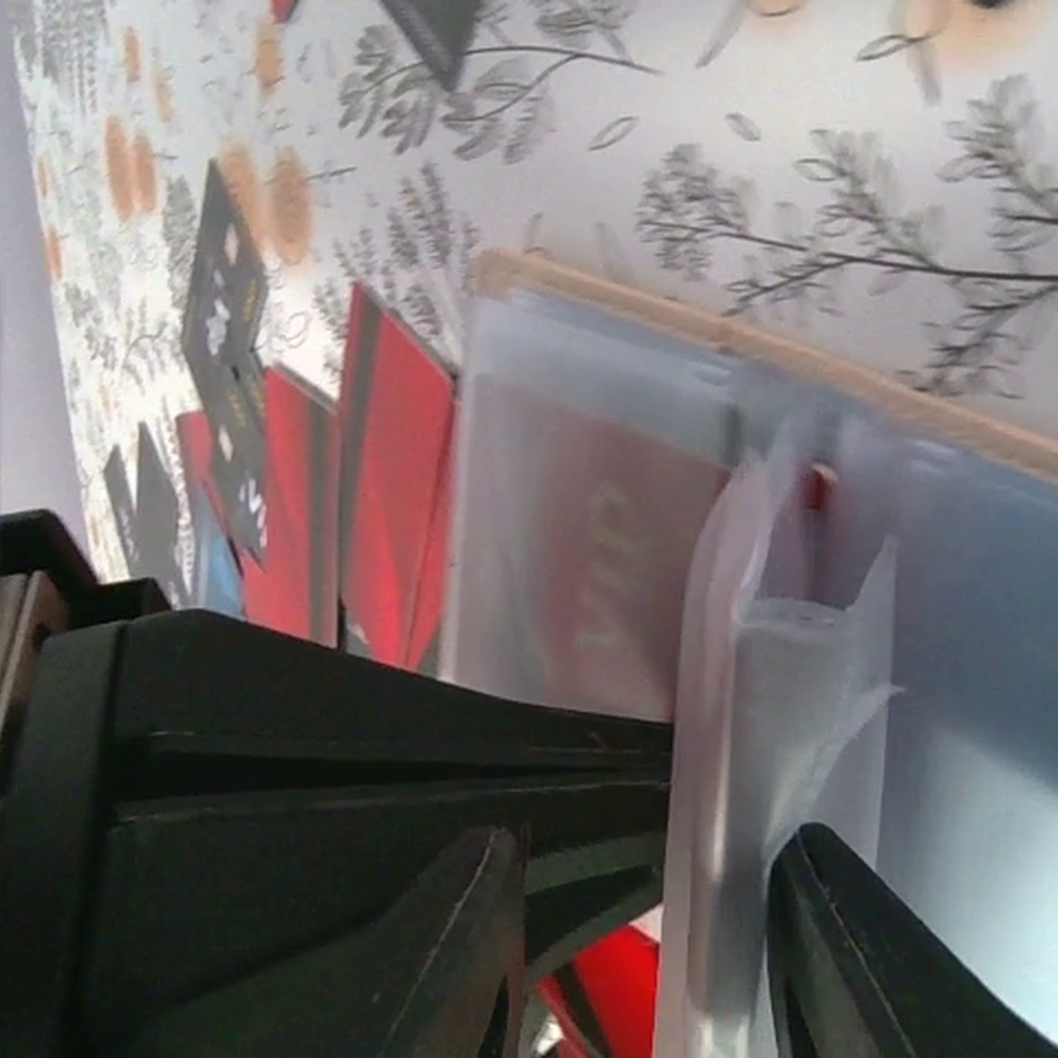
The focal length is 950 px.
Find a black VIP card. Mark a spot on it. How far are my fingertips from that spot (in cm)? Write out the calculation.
Where the fingertips would meet: pixel (658, 874), depth ≈ 9.5 cm
Black VIP card: pixel (228, 270), depth ≈ 29.4 cm
Ahead = object depth - fingertip depth = 29.4 - 9.5 = 19.9 cm
Right of the fingertips ≈ -13.0 cm
Down from the fingertips ≈ -11.8 cm
Straight-line distance = √(ahead² + right² + down²) = √(19.9² + (-13.0)² + (-11.8)²) = 26.5 cm
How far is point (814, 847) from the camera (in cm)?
8.6
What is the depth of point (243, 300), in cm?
28.7
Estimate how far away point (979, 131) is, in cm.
10.0
